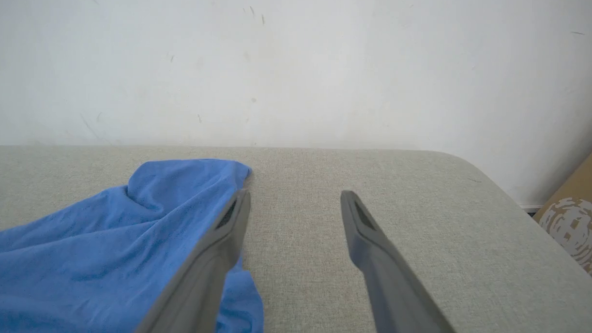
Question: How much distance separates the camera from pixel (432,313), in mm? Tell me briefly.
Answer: It's roughly 55 mm from the lens.

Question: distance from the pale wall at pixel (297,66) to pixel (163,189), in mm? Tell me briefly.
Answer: ~346 mm

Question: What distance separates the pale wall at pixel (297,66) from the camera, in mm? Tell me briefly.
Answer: 482 mm.

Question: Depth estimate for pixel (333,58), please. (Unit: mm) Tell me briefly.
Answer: Around 474 mm.

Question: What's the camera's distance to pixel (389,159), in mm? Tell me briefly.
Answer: About 431 mm.

